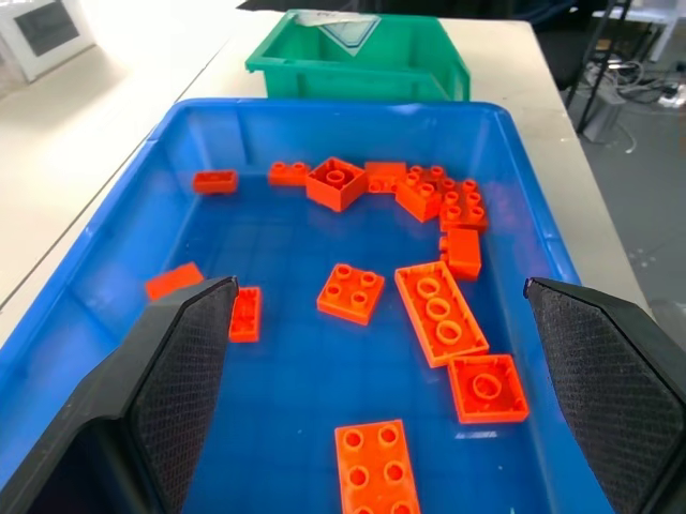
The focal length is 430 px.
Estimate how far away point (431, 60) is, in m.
0.393
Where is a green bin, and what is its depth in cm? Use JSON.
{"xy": [408, 59], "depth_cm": 40.2}
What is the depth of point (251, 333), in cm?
22.3
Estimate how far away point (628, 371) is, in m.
0.066
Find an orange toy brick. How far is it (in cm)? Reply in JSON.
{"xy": [375, 466], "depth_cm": 17.4}
